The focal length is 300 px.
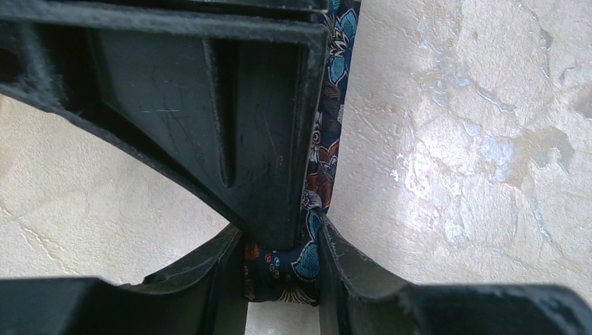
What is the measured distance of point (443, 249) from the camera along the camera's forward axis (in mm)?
152

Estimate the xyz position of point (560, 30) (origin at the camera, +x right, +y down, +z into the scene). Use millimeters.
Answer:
(139, -74, 160)

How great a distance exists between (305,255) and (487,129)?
0.115m

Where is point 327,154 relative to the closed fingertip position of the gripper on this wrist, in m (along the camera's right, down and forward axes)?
(0.021, -0.031, 0.002)

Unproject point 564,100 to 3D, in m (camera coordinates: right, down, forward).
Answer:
(0.139, -0.036, 0.156)

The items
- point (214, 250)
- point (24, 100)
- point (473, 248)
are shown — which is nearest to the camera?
point (24, 100)

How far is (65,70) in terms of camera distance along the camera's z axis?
0.234ft

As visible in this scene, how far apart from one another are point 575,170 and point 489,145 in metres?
0.044

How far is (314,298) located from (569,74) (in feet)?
0.573

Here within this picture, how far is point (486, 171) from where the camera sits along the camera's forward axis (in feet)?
0.508

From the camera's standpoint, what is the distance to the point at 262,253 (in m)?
0.125

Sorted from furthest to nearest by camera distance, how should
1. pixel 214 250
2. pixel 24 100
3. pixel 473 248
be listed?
pixel 473 248
pixel 214 250
pixel 24 100

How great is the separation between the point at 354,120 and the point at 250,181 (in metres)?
0.084

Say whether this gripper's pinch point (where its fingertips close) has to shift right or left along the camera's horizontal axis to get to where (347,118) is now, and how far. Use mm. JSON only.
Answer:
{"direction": "right", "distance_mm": 33}

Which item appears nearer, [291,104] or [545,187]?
[291,104]

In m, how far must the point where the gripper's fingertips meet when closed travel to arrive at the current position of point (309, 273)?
0.030

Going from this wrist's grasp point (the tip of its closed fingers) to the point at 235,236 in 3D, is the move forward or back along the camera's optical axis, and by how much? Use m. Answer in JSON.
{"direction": "back", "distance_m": 0.041}

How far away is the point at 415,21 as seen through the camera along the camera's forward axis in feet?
0.538

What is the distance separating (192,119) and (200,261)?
0.040 m

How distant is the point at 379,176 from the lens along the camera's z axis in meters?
0.157

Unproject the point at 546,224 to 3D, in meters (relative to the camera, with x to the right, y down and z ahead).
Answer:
(0.125, 0.028, 0.151)

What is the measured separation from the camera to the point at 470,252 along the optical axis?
151 mm

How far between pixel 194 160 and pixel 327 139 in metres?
0.076

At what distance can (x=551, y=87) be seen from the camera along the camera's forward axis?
0.157 m

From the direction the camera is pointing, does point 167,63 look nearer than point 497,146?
Yes

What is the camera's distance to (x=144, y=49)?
0.072 metres

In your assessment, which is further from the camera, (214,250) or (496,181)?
(496,181)
